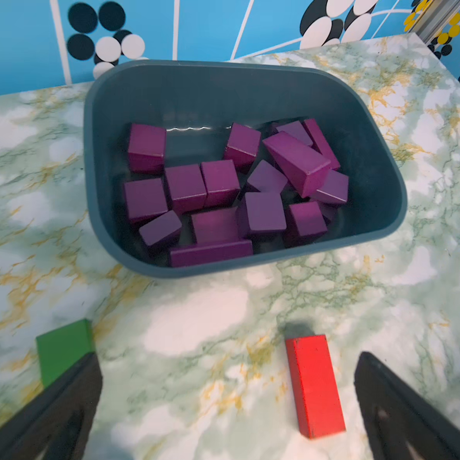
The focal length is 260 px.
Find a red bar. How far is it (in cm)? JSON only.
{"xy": [315, 390], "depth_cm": 19.1}
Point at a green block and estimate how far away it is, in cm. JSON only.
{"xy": [63, 350], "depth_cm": 16.4}
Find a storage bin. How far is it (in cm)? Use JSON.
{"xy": [353, 134], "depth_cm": 26.1}
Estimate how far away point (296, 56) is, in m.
0.369
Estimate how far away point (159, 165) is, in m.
0.223
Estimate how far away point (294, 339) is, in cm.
20.2
